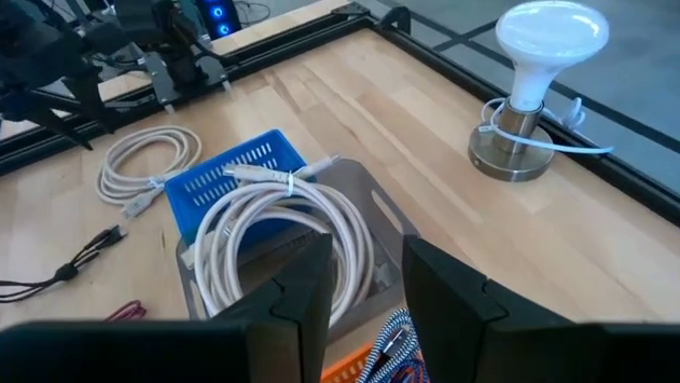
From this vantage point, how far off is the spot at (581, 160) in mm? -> 419 millimetres
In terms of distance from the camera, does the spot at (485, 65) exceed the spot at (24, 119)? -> Yes
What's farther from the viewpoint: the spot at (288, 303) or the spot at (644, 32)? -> The spot at (644, 32)
